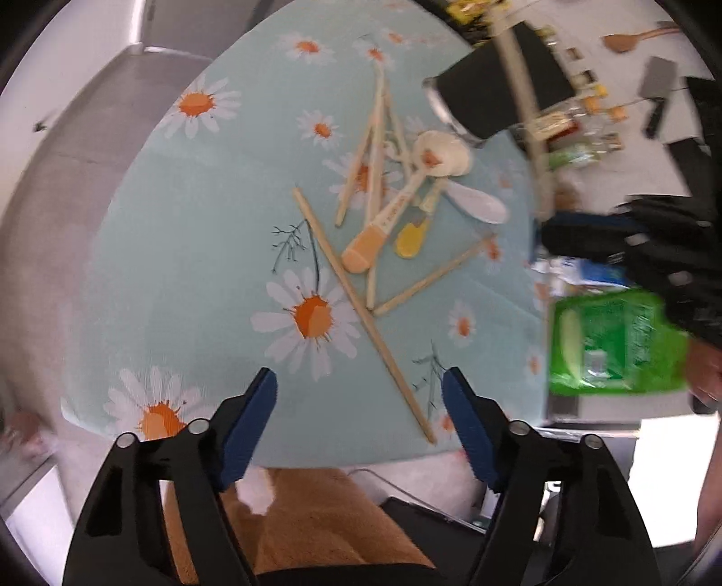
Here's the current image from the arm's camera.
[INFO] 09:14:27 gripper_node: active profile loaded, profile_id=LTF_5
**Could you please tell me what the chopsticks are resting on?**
A tabletop with a daisy pattern

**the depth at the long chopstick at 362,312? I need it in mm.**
164 mm.

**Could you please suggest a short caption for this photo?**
Chopsticks and spoons on a floral table

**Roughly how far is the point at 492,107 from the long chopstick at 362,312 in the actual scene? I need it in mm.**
274 mm.

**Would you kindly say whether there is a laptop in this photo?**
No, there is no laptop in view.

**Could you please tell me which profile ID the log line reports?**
The log line reports the profile ID LTF_5.

